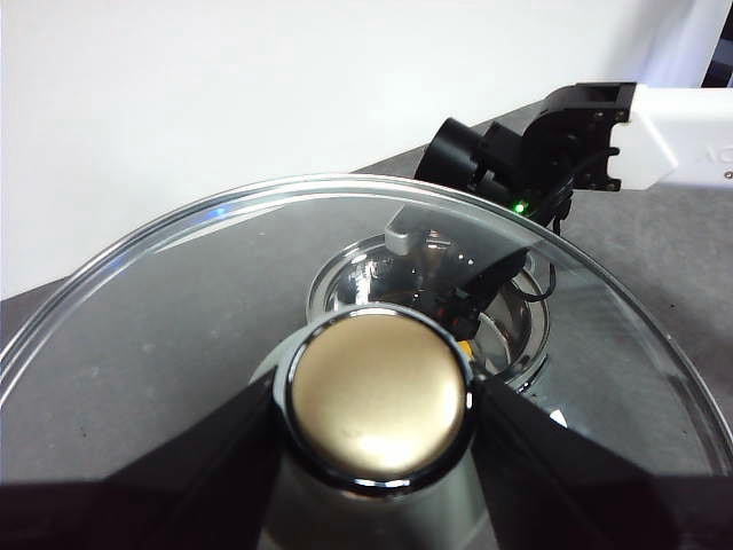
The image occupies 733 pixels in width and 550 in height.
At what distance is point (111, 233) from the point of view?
76.7 centimetres

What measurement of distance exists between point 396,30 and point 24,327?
2.704ft

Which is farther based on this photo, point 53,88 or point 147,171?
point 147,171

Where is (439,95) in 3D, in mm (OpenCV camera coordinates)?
(123, -344, 996)

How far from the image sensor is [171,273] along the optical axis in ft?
0.608

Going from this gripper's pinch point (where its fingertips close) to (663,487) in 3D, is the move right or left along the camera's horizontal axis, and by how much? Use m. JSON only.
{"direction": "right", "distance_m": 0.031}

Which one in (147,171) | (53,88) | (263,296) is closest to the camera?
(263,296)

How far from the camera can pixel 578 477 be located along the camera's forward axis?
7.8cm

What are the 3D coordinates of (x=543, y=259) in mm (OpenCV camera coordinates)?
(67, -6, 207)

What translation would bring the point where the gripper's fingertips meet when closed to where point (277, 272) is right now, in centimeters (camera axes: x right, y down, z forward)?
(-3.8, -2.8, 7.0)

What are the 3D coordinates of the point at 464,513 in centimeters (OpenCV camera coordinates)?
(2.1, 5.6, 12.2)

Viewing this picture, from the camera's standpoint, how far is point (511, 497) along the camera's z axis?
0.317 feet

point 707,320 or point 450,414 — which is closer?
point 450,414

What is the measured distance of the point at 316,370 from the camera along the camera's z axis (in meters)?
0.106

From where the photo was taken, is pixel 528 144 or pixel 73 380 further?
pixel 528 144

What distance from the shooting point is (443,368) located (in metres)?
0.108

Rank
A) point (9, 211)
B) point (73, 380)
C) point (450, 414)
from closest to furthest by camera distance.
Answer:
point (450, 414), point (73, 380), point (9, 211)

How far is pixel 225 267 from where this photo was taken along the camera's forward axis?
19.4 cm

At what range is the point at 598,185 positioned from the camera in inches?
14.58

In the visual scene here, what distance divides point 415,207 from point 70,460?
0.505ft

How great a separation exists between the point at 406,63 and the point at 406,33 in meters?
0.050

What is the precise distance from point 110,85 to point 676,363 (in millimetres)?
707

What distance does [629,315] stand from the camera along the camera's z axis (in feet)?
0.608

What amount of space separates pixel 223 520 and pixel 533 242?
0.518ft

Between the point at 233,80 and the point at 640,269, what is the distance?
0.641 meters

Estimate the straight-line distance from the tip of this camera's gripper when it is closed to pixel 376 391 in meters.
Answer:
0.029

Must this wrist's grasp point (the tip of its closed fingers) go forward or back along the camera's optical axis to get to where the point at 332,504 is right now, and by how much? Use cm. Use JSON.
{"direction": "back", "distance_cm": 2.3}
